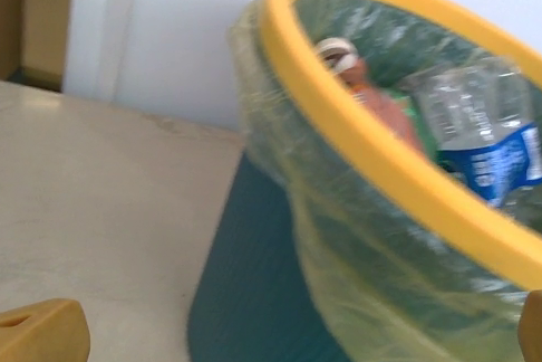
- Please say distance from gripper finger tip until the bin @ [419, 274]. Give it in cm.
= 7
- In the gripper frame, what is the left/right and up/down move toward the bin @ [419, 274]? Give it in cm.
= right by 4; down by 3
